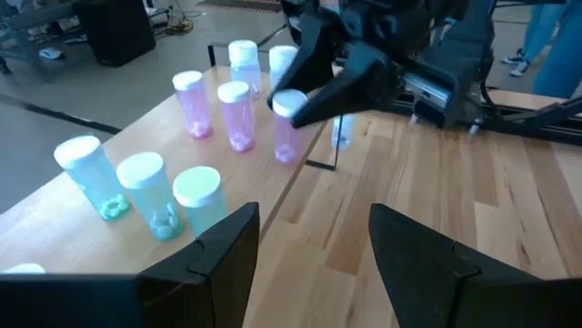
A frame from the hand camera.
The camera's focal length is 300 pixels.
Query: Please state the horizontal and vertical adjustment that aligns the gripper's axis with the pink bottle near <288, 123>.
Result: Left 1.4 cm and up 0.9 cm
